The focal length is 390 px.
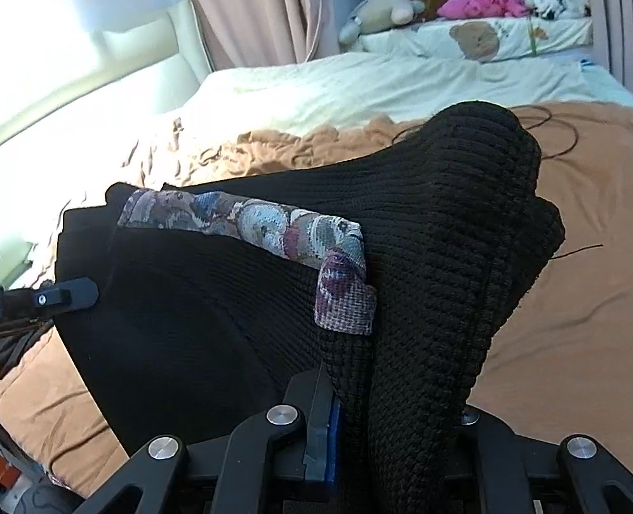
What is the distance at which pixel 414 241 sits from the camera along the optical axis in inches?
3.16

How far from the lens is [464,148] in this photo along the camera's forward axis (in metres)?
0.07

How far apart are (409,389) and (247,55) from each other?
2.00 m

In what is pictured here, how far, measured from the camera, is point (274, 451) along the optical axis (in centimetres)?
7.1

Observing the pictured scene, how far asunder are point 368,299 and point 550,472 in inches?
2.13

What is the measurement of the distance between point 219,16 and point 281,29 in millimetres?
393

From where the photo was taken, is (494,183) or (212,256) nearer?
(494,183)

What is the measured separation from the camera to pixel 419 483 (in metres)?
0.07

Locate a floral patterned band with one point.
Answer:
(250, 226)

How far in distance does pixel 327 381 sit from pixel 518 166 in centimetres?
6.3

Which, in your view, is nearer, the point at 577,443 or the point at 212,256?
the point at 577,443

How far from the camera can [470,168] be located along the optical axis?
0.07 meters

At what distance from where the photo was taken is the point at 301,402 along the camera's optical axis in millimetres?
86

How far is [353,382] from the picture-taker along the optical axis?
8.6 centimetres

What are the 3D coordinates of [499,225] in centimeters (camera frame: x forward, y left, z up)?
(7.0, -3.5, 0.6)

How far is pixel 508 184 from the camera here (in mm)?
70

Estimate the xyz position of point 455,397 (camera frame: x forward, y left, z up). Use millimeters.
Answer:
(68, -25, -27)

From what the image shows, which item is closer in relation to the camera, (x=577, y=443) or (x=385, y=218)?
(x=577, y=443)
